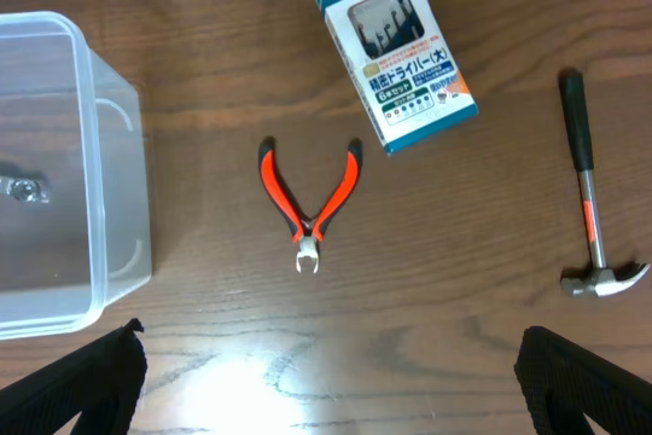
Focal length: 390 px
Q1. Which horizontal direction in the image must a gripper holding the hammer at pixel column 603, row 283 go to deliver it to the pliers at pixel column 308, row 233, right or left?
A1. left

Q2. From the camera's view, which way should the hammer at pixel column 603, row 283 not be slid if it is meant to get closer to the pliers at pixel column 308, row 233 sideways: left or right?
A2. right

